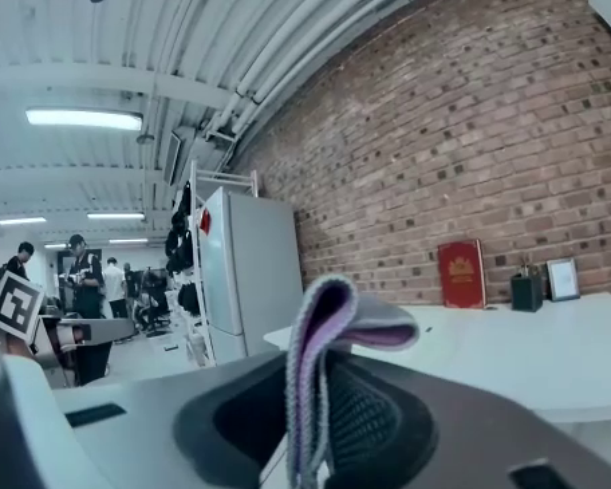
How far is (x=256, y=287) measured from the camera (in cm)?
117.9

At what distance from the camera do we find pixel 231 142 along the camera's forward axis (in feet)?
7.239

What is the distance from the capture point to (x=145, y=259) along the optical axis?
3817 mm

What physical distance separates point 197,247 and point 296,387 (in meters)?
1.598

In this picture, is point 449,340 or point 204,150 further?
point 204,150

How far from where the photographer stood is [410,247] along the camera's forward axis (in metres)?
0.912

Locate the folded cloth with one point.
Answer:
[316, 362]

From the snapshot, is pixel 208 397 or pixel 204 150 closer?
pixel 208 397

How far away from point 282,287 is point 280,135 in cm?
138.1

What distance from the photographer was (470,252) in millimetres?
645

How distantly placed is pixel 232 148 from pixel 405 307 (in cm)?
246.0

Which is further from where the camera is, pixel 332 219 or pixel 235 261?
pixel 332 219

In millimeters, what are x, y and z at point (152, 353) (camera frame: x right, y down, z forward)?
(-2293, 1585, 2374)

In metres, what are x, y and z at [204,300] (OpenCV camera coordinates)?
(-0.766, 0.420, 1.410)

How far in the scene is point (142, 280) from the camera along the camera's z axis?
3527 mm

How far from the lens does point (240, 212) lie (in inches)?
47.20

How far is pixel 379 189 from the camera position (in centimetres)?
103.6

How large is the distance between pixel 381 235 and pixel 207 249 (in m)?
1.111
